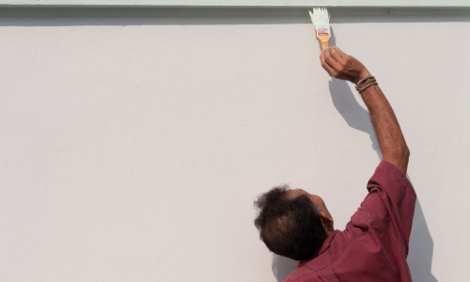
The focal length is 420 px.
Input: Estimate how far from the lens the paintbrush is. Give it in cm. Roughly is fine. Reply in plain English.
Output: About 117 centimeters.
